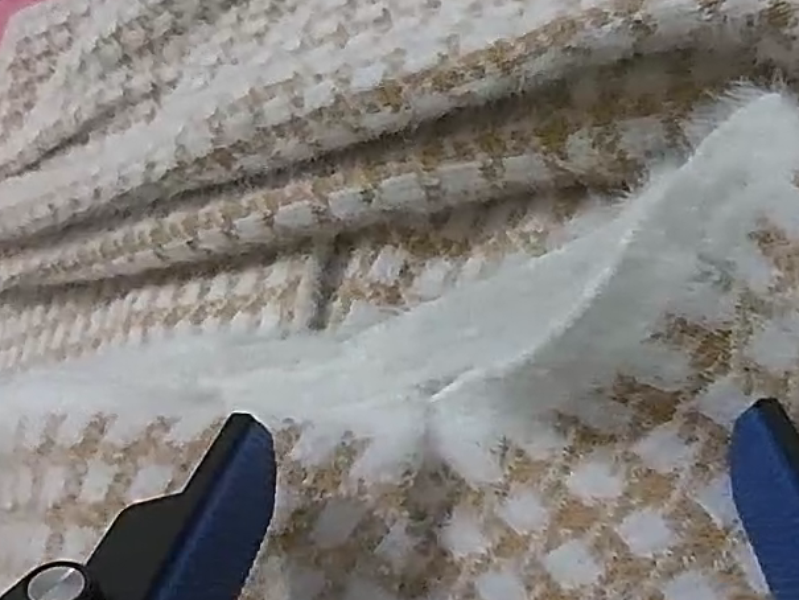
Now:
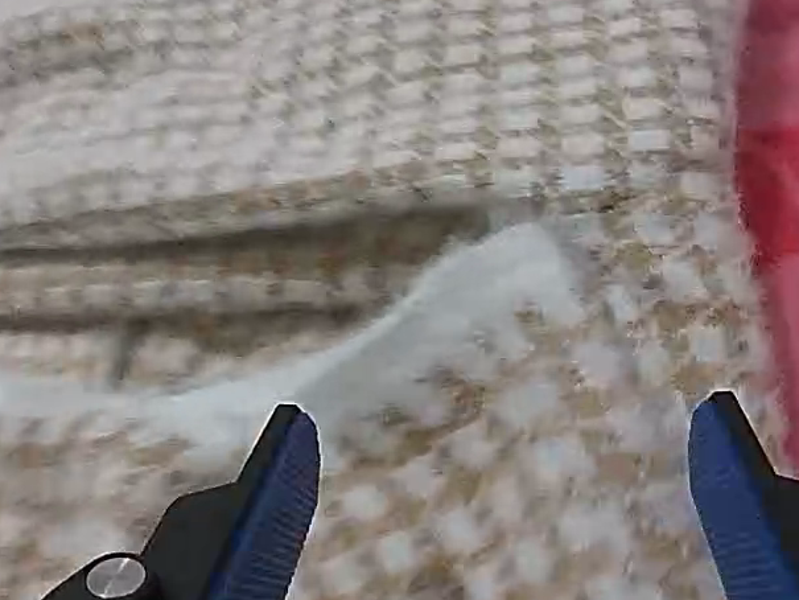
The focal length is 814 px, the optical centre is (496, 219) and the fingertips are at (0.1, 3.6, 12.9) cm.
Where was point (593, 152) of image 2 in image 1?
out of view
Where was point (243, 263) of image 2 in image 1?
[450, 149]
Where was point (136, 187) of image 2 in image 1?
[318, 88]
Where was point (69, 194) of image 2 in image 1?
[246, 114]
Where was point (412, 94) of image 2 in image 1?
out of view
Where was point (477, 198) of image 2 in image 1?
[707, 20]
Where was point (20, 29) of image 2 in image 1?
out of view
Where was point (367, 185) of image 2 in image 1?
[579, 29]
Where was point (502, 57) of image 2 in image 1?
out of view
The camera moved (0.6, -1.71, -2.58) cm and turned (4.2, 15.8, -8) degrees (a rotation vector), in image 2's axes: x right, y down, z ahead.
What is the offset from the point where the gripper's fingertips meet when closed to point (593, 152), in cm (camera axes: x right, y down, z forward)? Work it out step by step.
Match in image 1: out of view, so can't triangulate
Depth ≈ 17.0 cm
Right of the camera = (x - centre x) * depth / focal length = (593 - 496) * 17.0 / 814 = 2.0 cm
Down from the camera = (y - centre y) * depth / focal length = (152 - 219) * 17.0 / 814 = -1.4 cm
Offset = (right, down, depth) - fingertips = (2.0, -1.4, 17.0) - (0.1, 3.6, 12.9) = (1.9, -5.0, 4.1) cm
Would closing now pinch that exact spot? no
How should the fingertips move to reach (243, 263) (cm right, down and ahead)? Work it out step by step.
Match in image 1: (450, 149)
Lens distortion: small
With the camera's turn undone = (450, 149) rotated by (-4.2, -15.8, 8) degrees = (223, 185)
Shift in y = 185 - 263 = -78 px
Pixels from centre = 185 - 219 = -34 px
Depth = (focal length * move down - pixels from centre * move ahead) / shift = (814 * (-1.71) - (-34) * (-2.58)) / (-78) = (-1391.94 - 87.72) / (-78) = -1479.66 / (-78) = 19.0 cm
Right of the camera ≈ -6.1 cm
Down from the camera ≈ 1.1 cm
Offset = (right, down, depth) - fingertips = (-6.1, 1.1, 19.0) - (0.1, 3.6, 12.9) = (-6.2, -2.5, 6.1) cm
Would closing now pinch that exact spot? no
